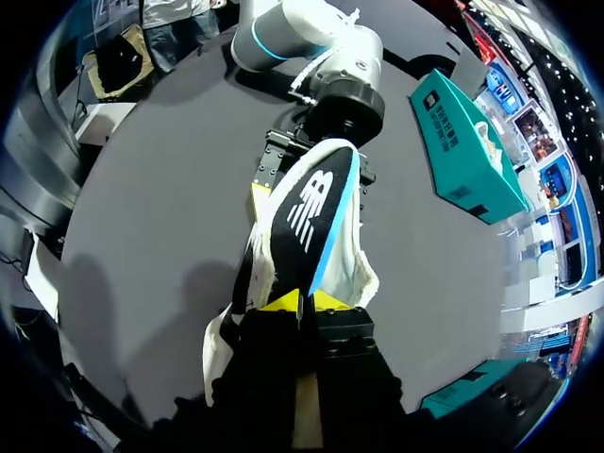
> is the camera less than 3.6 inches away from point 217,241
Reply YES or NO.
NO
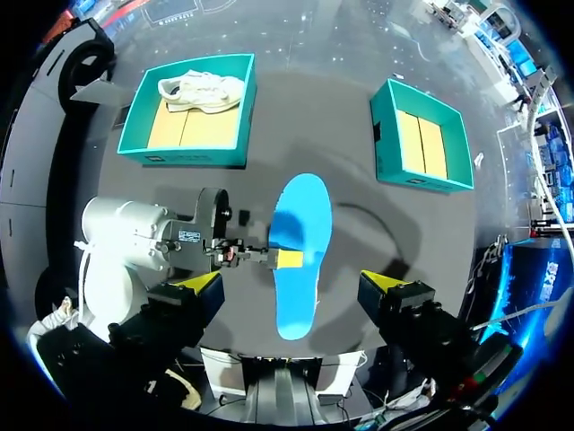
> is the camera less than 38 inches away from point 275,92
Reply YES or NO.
YES
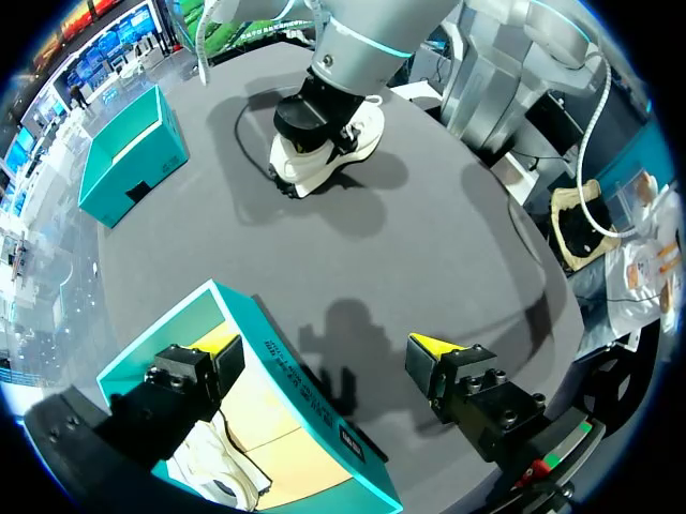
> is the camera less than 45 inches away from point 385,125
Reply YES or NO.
YES
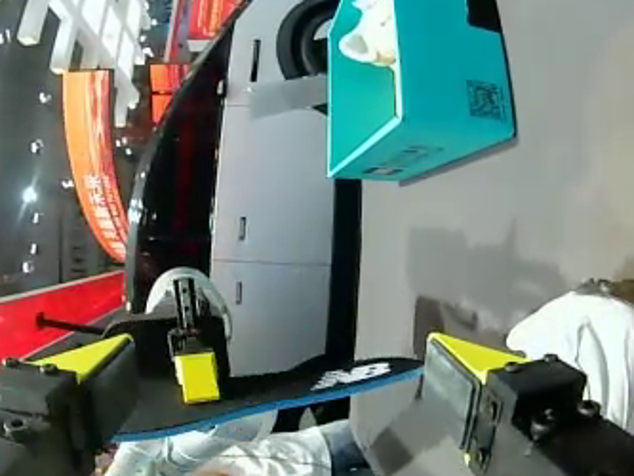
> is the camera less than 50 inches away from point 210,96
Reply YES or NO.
NO
